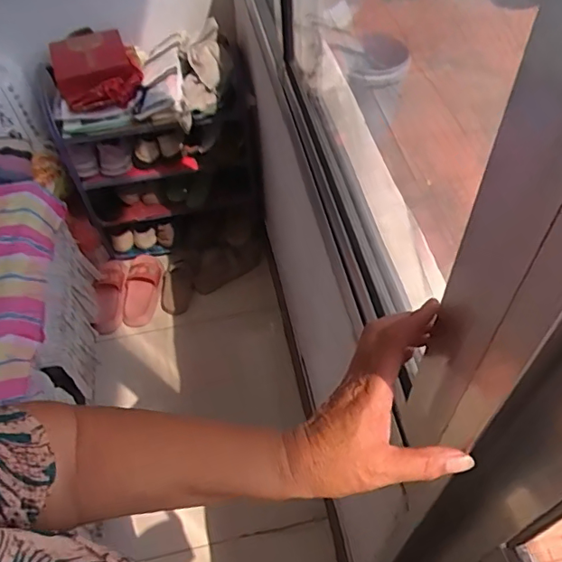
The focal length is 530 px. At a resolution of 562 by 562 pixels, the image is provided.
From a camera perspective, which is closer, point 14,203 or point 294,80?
point 294,80

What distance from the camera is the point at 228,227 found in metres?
1.55

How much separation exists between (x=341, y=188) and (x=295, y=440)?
1.05m

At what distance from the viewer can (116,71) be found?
1.40m

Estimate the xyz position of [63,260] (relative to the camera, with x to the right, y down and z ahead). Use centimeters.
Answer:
(-55.1, -5.2, 134.6)

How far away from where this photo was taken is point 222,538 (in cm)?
118.9

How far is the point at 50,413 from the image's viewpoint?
379mm

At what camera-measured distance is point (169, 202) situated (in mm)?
1533

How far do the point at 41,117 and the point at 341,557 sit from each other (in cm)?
128.6

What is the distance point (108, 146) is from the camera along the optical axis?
4.617 feet

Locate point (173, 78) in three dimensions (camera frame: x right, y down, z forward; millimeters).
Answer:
(-291, -547, 1431)

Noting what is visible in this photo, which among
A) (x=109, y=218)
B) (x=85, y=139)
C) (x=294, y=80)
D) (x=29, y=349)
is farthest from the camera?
(x=109, y=218)

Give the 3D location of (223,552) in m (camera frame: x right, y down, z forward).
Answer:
(-0.128, 0.604, 1.181)

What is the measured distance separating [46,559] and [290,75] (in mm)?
824

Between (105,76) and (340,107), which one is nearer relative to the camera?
(340,107)

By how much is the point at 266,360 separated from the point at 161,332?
1.046 feet

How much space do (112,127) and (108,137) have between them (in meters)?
0.03

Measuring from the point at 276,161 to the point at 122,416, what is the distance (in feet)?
3.79

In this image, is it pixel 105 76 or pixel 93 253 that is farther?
pixel 93 253

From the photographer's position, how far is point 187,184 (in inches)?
58.59

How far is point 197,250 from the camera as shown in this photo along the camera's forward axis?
1.58 metres

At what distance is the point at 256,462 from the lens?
376mm

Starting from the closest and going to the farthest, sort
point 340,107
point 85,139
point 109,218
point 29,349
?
point 29,349, point 340,107, point 85,139, point 109,218
